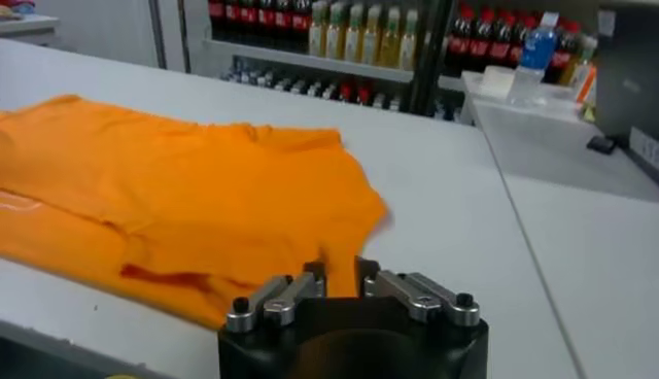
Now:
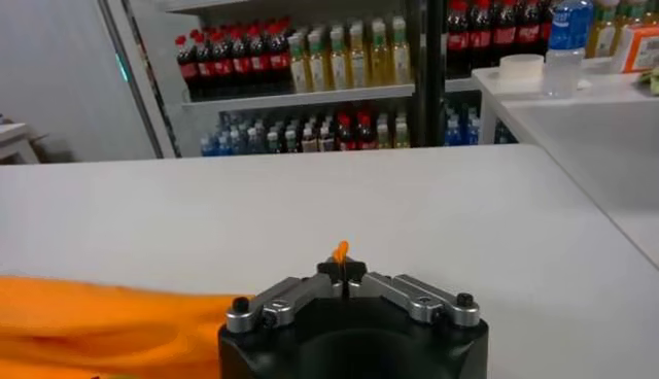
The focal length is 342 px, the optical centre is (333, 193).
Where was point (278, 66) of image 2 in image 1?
[298, 27]
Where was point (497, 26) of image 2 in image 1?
[495, 40]
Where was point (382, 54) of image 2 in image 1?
[392, 39]
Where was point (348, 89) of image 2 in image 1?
[355, 63]
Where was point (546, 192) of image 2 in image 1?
[471, 156]
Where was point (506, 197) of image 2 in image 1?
[443, 152]
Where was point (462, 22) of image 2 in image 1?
[466, 29]
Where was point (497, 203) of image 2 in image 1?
[435, 154]
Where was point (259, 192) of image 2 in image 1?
[269, 112]
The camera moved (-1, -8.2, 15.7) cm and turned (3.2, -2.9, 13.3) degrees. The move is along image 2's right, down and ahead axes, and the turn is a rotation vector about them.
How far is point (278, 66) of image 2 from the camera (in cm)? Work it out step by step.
Match in image 1: (298, 27)
Lens distortion: small
Without the rotation = (298, 27) rotated by (-3.2, 2.9, -13.3) degrees = (282, 61)
Shift in y = 61 - 66 = -5 px, too small to triangulate
Depth ≈ 121.8 cm
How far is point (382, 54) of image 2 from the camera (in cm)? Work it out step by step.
Match in image 1: (392, 39)
Lens distortion: small
Without the rotation = (392, 39) rotated by (-3.2, 2.9, -13.3) degrees = (374, 49)
Shift in x = 374 - 382 = -8 px, too small to triangulate
Depth ≈ 115.2 cm
